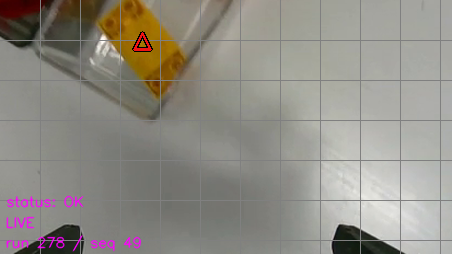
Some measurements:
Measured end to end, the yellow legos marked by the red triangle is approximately 59 millimetres.
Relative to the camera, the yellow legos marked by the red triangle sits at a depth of 267 millimetres.
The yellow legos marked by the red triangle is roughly 32 millimetres across.
